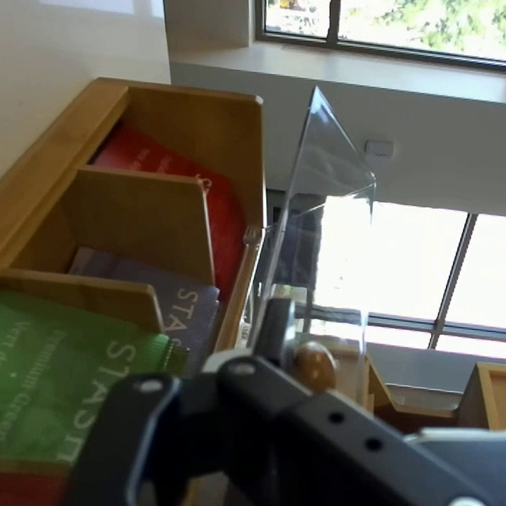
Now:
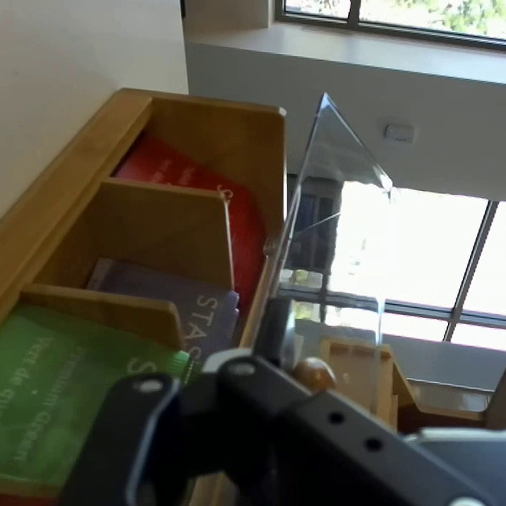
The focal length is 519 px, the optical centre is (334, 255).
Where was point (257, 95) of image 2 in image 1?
hidden
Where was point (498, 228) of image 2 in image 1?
[478, 240]
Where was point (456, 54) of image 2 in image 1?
[432, 71]
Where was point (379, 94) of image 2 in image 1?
[359, 111]
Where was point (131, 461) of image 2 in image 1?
on the gripper
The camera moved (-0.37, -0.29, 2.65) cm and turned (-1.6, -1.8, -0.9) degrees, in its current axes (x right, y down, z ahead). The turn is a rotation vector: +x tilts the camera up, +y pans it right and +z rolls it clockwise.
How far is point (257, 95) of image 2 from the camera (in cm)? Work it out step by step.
Match in image 1: hidden, so can't triangulate
Estimated depth ≈ 219.2 cm
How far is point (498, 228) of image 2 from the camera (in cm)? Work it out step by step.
Match in image 1: (478, 240)
Lens distortion: small
Corrected for the turn = (478, 240) rotated by (1.6, 1.8, 0.9) degrees = (496, 228)
Disparity in x = 496 - 498 = -2 px, too small to triangulate
Estimated depth ≈ 285.4 cm
